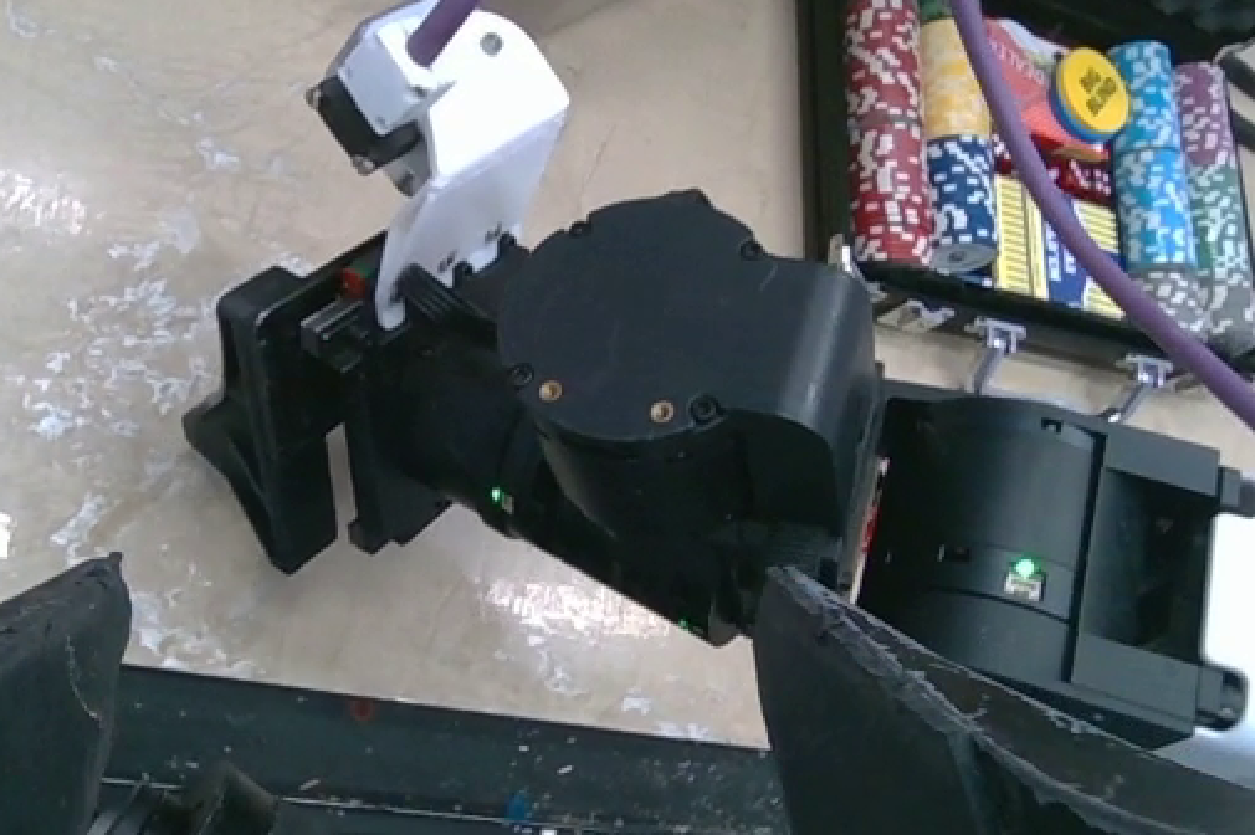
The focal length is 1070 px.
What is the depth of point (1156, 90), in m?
0.595
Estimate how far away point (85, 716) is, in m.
0.127
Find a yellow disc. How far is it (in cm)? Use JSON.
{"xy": [1087, 98], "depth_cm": 58.2}
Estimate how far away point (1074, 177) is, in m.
0.580
